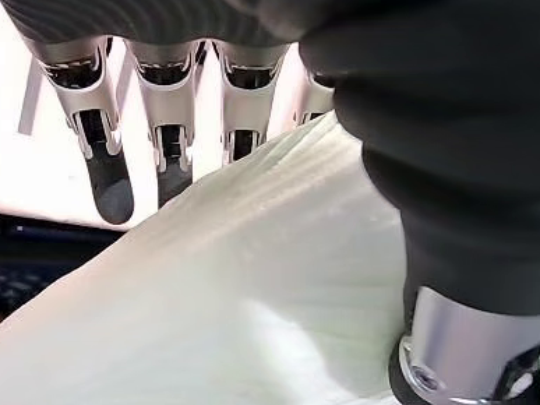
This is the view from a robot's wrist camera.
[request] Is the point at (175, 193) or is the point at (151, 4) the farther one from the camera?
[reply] The farther one is the point at (175, 193).
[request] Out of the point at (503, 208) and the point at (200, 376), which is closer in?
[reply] The point at (503, 208) is the nearer one.
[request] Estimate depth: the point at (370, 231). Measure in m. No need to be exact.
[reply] Estimated at 0.10 m.
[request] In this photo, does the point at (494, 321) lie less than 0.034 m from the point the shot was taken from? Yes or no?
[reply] no
